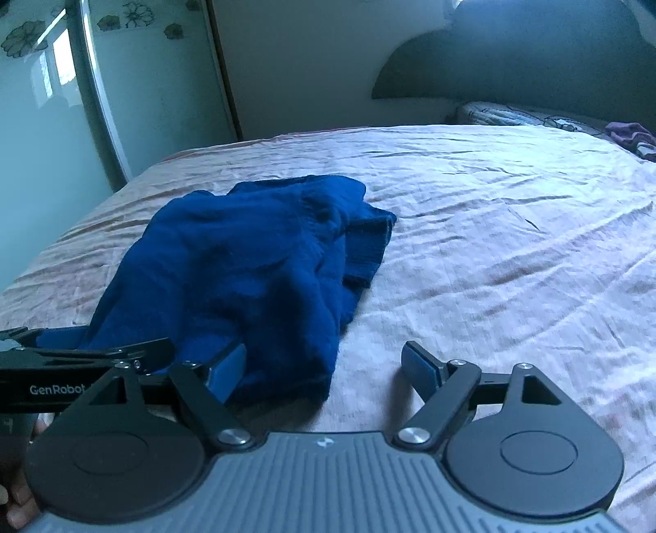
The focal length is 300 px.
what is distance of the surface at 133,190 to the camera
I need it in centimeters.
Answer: The depth is 56.1 cm.
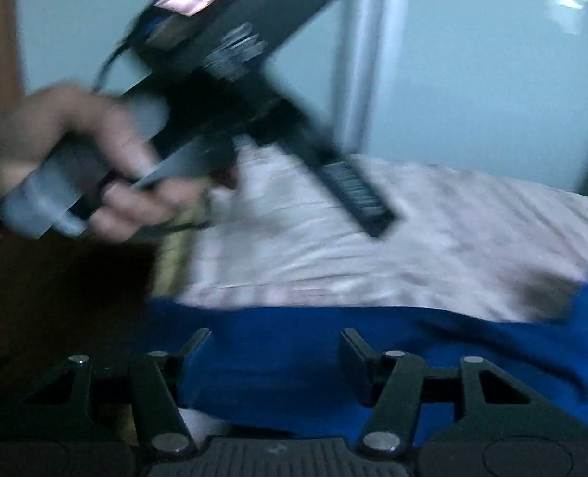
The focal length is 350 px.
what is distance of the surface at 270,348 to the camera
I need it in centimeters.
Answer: The depth is 21.7 cm.
